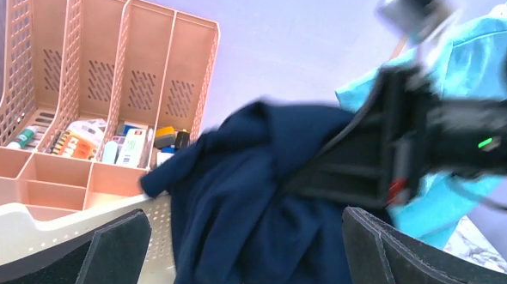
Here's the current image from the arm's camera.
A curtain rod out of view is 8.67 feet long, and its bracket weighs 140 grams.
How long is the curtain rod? The curtain rod is 8.67 feet long.
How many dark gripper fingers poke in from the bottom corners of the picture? Two
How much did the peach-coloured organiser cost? The photo can't tell us its price.
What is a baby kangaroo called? A joey
How far must I translate sideways so my jaws align with the navy t-shirt at (267,229)? right by 12 mm
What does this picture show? A dark blue cloth is in front of a blurry black device, with a peach-coloured plastic organiser on the left and turquoise fabric on the right.
